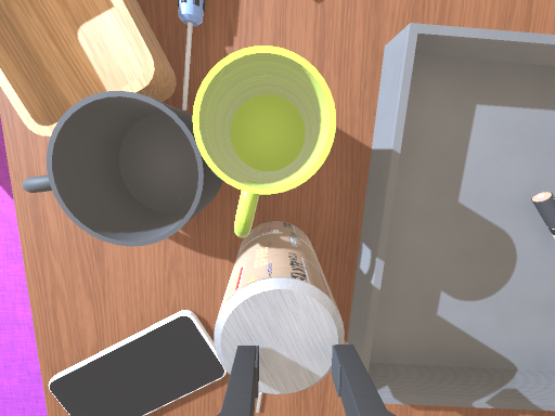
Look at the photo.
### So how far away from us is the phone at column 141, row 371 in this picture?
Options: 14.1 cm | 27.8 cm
27.8 cm

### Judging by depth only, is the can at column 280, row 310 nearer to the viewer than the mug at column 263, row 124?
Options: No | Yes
Yes

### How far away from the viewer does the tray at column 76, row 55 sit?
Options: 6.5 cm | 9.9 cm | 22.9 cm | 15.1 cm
22.9 cm

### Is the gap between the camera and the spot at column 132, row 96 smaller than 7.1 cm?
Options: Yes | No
No

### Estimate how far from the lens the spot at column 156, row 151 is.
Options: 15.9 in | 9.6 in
9.6 in

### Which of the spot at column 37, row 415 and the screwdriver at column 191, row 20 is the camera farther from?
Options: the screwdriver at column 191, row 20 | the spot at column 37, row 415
the spot at column 37, row 415

